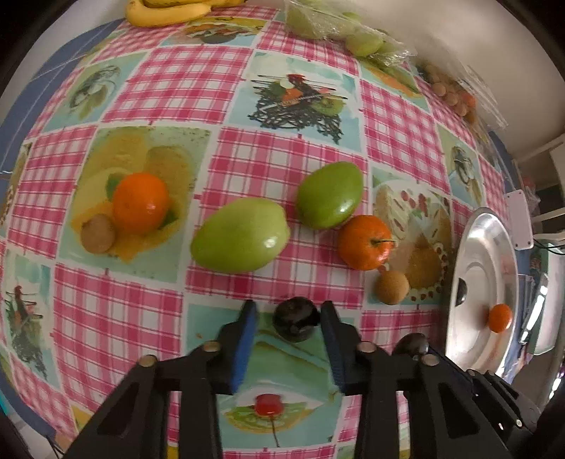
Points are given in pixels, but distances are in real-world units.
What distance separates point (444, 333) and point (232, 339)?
199 mm

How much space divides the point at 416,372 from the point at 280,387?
95 mm

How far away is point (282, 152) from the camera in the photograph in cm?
14.9

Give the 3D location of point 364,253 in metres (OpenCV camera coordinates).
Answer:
(0.047, 0.003, 0.125)

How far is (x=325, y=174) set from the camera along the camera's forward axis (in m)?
0.121

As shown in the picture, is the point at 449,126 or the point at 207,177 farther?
the point at 449,126

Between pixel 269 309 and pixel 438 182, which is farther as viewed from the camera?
pixel 438 182

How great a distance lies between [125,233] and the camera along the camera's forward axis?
11.6cm

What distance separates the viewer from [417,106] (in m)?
0.204

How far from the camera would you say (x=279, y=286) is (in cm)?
13.6

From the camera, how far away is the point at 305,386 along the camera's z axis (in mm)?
129

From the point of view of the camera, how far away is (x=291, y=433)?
4.70 inches

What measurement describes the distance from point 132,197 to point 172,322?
78 millimetres

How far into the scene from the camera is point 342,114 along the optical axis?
0.169 m

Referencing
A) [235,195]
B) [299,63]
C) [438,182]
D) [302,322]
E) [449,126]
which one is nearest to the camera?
[302,322]

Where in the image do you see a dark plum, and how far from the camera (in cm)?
(295, 323), 11.4 cm

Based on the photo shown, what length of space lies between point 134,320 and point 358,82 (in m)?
0.305

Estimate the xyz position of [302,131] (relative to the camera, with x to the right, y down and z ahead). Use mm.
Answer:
(13, -94, 156)
